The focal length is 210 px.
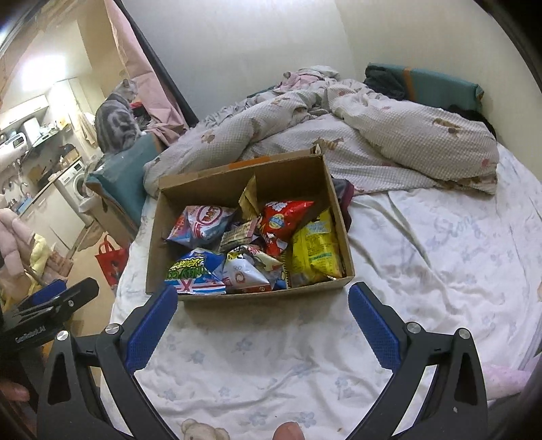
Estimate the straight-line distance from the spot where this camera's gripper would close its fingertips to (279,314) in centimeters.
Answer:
17.9

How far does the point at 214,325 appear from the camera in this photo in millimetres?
291

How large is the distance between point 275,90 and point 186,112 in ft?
1.986

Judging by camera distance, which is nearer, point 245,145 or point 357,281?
point 357,281

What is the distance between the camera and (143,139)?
72.5 centimetres

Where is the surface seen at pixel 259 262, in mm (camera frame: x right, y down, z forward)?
(-4, 45, 255)

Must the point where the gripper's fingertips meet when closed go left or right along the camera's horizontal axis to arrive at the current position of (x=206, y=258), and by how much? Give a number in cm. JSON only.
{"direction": "left", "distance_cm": 8.0}

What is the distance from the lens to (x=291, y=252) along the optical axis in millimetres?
313

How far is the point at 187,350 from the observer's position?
0.874ft

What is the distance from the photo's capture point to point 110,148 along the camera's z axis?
0.559 meters

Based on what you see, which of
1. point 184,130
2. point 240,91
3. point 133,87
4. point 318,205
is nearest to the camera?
point 318,205

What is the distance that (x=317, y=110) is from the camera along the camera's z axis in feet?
2.154

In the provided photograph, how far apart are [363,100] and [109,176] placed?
81.0cm

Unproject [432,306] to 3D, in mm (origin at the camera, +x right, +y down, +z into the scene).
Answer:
(225, 107, 193)

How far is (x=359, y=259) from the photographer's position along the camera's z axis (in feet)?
1.005

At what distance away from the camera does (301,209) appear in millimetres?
283

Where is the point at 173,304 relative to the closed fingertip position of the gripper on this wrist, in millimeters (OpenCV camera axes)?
(-51, 7, -26)

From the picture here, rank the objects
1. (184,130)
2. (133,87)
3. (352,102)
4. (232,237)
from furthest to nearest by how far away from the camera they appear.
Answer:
1. (184,130)
2. (133,87)
3. (352,102)
4. (232,237)

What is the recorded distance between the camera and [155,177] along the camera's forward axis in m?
0.592

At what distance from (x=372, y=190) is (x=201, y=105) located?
148.0cm

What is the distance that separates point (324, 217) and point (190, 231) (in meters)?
0.204

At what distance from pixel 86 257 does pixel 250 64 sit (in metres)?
2.300

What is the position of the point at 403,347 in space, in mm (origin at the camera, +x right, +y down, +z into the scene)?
(52, 45, 55)

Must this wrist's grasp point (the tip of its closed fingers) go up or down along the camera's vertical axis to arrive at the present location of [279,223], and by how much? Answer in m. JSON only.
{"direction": "up", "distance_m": 0.039}

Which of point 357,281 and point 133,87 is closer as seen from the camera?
point 357,281

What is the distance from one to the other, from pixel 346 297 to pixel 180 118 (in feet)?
3.974

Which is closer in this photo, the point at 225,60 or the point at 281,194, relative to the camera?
the point at 281,194
